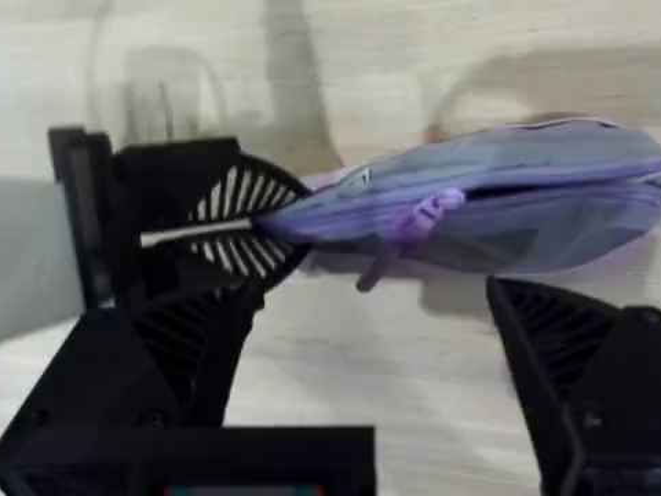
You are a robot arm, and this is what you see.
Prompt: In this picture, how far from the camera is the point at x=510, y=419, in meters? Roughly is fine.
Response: 0.34 m

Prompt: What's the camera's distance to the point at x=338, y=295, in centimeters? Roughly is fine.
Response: 36 cm

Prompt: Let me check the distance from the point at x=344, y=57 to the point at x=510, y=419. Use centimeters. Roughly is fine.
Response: 27 cm

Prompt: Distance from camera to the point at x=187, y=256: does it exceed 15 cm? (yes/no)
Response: yes

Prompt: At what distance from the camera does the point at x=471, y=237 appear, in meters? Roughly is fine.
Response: 0.23 m

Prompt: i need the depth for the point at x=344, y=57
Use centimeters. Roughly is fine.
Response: 32 cm

